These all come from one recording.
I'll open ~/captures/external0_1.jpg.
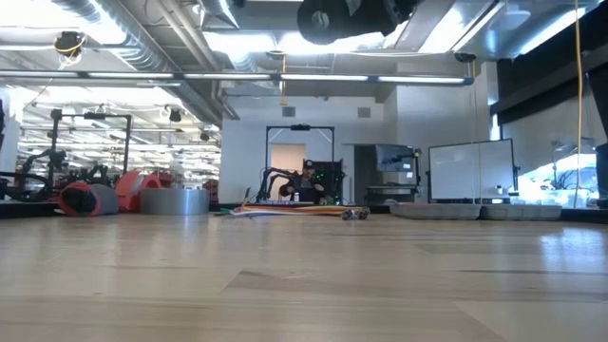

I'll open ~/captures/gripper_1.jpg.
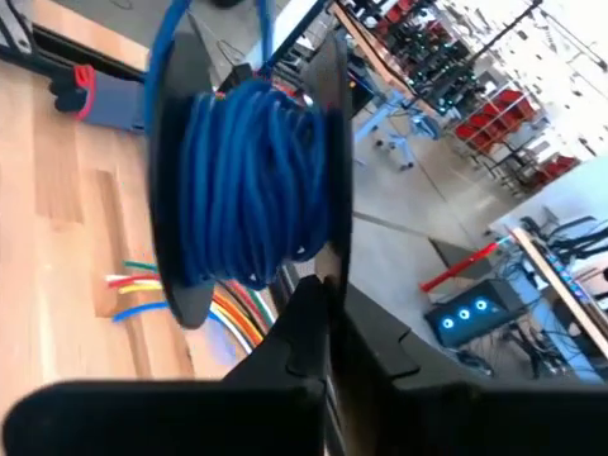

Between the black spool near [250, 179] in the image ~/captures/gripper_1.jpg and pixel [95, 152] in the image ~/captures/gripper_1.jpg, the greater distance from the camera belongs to pixel [95, 152] in the image ~/captures/gripper_1.jpg.
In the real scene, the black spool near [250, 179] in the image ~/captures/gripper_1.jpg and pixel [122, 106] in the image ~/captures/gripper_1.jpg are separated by 46.4 cm, point to point.
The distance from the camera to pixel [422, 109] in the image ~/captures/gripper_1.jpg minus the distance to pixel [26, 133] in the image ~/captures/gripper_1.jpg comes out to 317.8 cm.
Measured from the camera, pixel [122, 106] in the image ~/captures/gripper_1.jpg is 48.6 cm away.
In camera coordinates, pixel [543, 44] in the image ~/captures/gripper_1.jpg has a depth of 490.1 cm.
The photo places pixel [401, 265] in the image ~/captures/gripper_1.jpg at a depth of 316.6 cm.
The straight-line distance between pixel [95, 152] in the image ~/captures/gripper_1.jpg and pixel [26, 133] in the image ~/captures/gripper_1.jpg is 7.1 cm.
